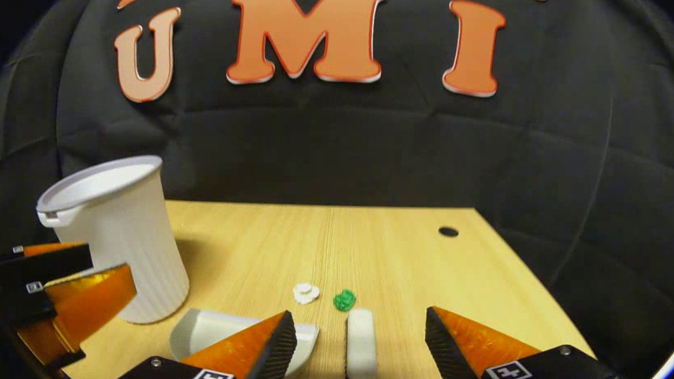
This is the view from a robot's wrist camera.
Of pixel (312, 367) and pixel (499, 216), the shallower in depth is pixel (312, 367).
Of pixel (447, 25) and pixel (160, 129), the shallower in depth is pixel (447, 25).
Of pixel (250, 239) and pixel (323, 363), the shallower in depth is pixel (323, 363).
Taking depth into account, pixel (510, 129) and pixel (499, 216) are 307 millimeters apart.
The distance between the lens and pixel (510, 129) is 563 millimeters.
